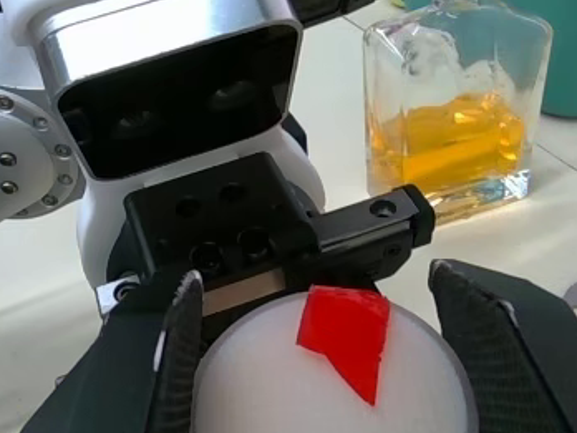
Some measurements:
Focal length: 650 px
The spot at [373, 342] — depth? Tell me briefly.
Looks like 8.6 cm.
The spot at [196, 389] — depth? Tell me briefly.
Looks like 8.7 cm.
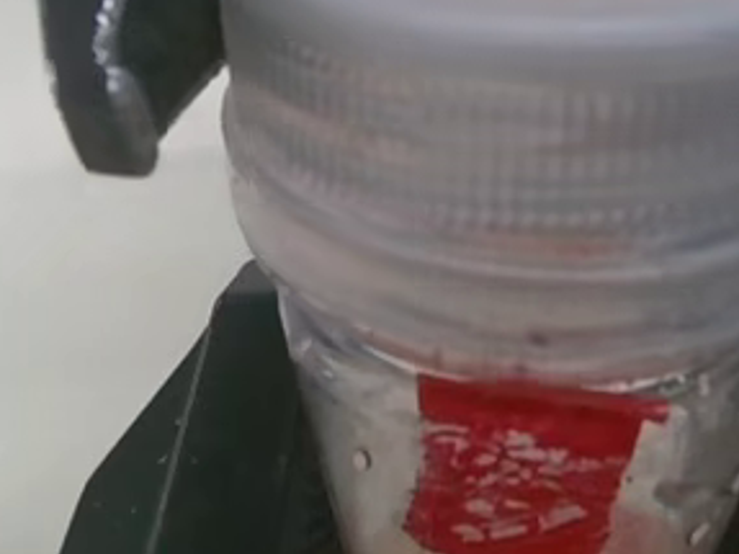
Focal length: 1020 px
The spot at [333, 508] — depth? Tell me briefly.
Looks like 6.8 cm.
The spot at [387, 258] — depth? Tell me briefly.
Looks like 5.3 cm.
